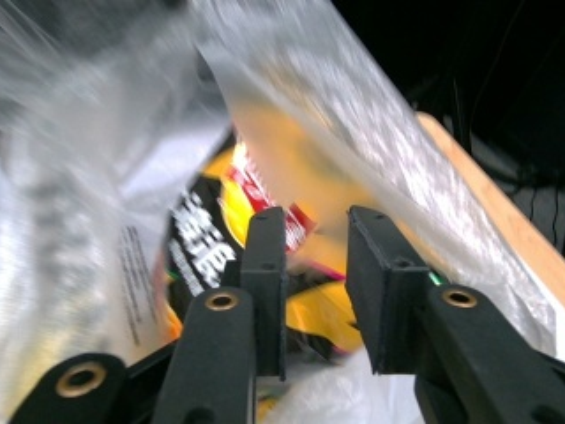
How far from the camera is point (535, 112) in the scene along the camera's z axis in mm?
1298

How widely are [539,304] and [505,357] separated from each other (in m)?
0.333

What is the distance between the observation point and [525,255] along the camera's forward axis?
0.380 m

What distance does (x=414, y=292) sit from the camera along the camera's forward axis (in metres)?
0.077

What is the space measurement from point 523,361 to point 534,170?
65.46 inches

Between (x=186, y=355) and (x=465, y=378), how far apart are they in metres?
0.040

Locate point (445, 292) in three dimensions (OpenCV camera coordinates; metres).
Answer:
(0.031, 0.015, 0.072)

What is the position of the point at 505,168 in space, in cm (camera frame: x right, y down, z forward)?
(86.0, -16.7, 146.6)

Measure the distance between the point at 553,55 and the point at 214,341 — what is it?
1476 mm

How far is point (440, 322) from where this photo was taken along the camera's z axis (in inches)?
2.56

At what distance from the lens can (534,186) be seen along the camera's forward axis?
4.751 ft

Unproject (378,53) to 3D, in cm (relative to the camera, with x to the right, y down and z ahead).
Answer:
(32.9, -54.0, 130.4)

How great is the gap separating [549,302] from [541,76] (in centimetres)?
118.1

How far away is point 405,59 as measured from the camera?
4.413ft

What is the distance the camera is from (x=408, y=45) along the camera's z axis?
130.4cm

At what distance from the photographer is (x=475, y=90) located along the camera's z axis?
1335mm

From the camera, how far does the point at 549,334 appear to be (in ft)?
1.025
